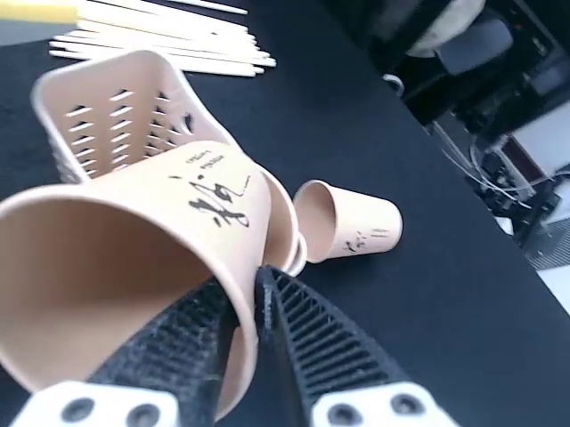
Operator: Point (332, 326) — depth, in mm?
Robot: Somewhere near 102 mm.
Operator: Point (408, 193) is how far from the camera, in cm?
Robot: Maybe 49 cm.
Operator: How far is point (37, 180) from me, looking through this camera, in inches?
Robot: Roughly 13 in from the viewpoint.
